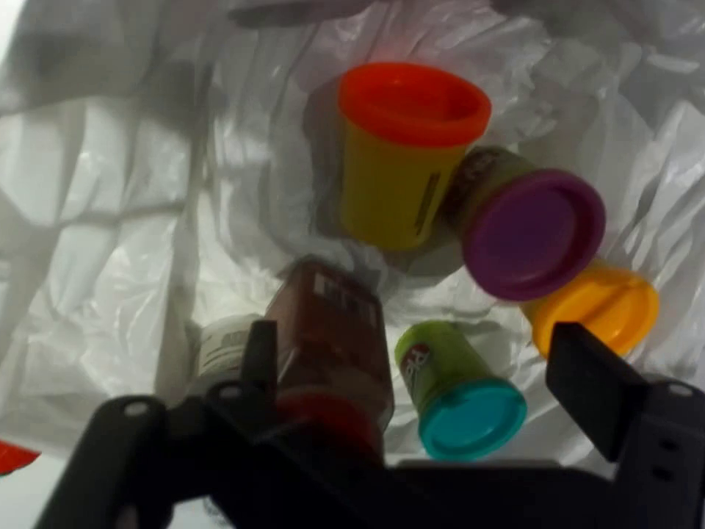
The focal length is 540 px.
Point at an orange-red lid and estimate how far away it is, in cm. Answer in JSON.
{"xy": [415, 105], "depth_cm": 18.7}
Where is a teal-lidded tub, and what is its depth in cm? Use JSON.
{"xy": [459, 397], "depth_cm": 22.6}
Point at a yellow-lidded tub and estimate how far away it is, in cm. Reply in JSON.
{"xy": [612, 305], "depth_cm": 21.5}
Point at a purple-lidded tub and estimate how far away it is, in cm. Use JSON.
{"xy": [532, 231], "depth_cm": 19.4}
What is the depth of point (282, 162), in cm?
21.0
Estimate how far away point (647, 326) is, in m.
0.221
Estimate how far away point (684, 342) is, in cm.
23.6
